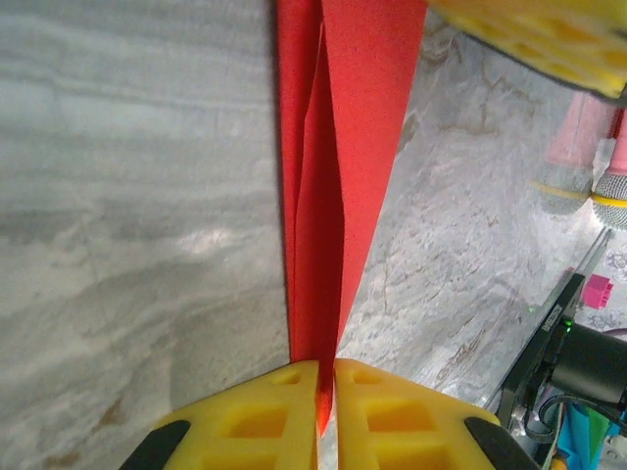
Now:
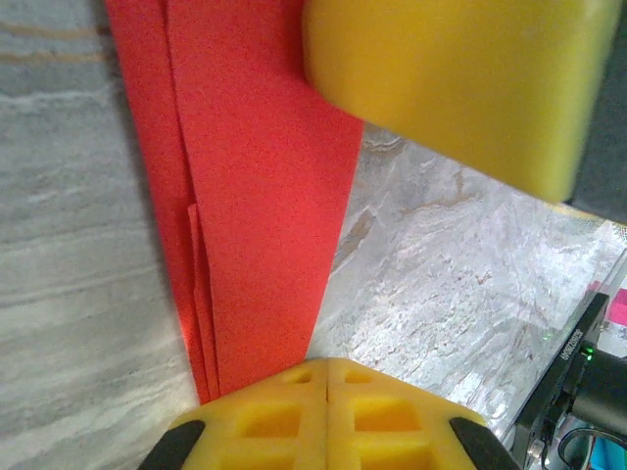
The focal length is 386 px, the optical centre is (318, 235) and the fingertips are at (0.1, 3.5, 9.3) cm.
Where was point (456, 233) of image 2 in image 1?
[476, 165]
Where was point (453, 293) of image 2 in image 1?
[469, 227]
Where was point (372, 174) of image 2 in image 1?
[421, 80]
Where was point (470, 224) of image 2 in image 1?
[488, 161]
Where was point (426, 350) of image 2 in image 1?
[444, 279]
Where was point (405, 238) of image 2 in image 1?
[439, 154]
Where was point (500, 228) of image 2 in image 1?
[509, 174]
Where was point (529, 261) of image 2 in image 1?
[527, 218]
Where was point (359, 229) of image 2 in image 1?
[406, 130]
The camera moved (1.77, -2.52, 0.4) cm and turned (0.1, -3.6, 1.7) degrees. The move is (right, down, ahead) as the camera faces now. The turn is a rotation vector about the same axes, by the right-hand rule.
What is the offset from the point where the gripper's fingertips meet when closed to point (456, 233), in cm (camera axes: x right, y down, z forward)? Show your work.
Match in image 1: (476, 165)
Lens distortion: small
Corrected for the turn = (476, 165) rotated by (-0.1, 3.6, -1.7) degrees = (503, 159)
Shift in y = 159 - 233 = -74 px
Pixels from centre = 159 - 235 = -76 px
Depth = (focal length · move down - pixels from centre · move ahead) / shift = (386 · (-2.52) - (-76) · 0.4) / (-74) = (-972.72 - (-30.4)) / (-74) = -942.32 / (-74) = 12.7 cm
Right of the camera = (x - centre x) · depth / focal length = (456 - 318) · 12.7 / 386 = 4.5 cm
Down from the camera = (y - centre y) · depth / focal length = (233 - 235) · 12.7 / 386 = -0.1 cm
From the fingertips = (right, down, depth) - fingertips = (4.5, -0.1, 12.7) - (0.1, 3.5, 9.3) = (4.4, -3.6, 3.4) cm
Between the fingers? no
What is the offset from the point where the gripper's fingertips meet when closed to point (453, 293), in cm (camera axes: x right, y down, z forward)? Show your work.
Match in image 1: (469, 227)
Lens distortion: small
Corrected for the turn = (469, 227) rotated by (-0.1, 3.6, -1.7) degrees = (497, 223)
Shift in y = 223 - 293 = -70 px
Pixels from centre = 223 - 235 = -12 px
Depth = (focal length · move down - pixels from centre · move ahead) / shift = (386 · (-2.52) - (-12) · 0.4) / (-70) = (-972.72 - (-4.8)) / (-70) = -967.92 / (-70) = 13.8 cm
Right of the camera = (x - centre x) · depth / focal length = (453 - 318) · 13.8 / 386 = 4.8 cm
Down from the camera = (y - centre y) · depth / focal length = (293 - 235) · 13.8 / 386 = 2.1 cm
From the fingertips = (right, down, depth) - fingertips = (4.8, 2.1, 13.8) - (0.1, 3.5, 9.3) = (4.7, -1.4, 4.5) cm
Between the fingers? no
